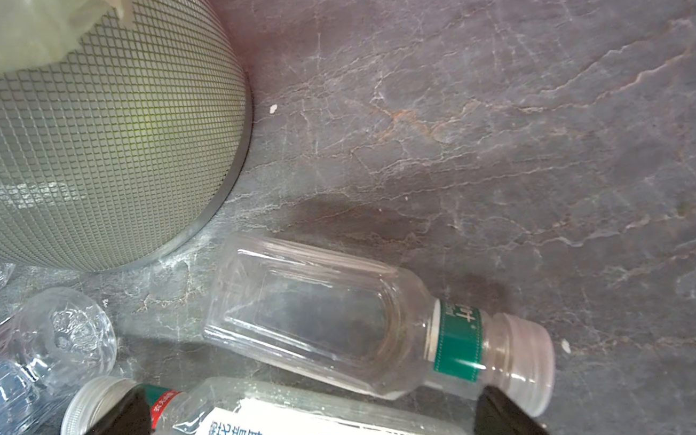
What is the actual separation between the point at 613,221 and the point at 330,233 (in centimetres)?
16.4

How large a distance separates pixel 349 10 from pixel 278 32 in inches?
2.36

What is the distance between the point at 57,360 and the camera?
0.650 feet

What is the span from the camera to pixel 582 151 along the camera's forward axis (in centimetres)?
23.7

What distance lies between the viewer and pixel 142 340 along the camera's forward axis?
0.770 feet

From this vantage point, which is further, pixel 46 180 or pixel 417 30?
pixel 417 30

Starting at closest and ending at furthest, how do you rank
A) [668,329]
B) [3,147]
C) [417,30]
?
[3,147]
[668,329]
[417,30]

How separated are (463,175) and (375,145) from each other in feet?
0.197

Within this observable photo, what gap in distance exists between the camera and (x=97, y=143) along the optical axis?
0.148 metres

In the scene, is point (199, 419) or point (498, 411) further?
point (199, 419)

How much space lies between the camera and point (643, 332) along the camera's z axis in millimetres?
209

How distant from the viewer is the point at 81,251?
0.199 meters

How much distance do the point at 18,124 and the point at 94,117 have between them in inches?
1.06

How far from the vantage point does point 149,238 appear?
0.725 feet

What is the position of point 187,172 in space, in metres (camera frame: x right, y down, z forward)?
(-0.099, -0.026, 0.209)

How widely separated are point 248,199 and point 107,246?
0.308 feet

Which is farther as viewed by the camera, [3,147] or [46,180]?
[46,180]

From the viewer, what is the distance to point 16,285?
10.08 inches

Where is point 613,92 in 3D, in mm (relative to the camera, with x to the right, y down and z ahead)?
(165, -75, 245)

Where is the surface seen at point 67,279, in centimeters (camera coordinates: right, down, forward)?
(-21.4, 4.4, 25.2)

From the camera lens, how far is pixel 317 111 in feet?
0.873

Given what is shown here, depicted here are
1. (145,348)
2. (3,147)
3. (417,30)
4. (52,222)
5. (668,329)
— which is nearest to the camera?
(3,147)

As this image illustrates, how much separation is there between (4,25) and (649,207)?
0.960 feet
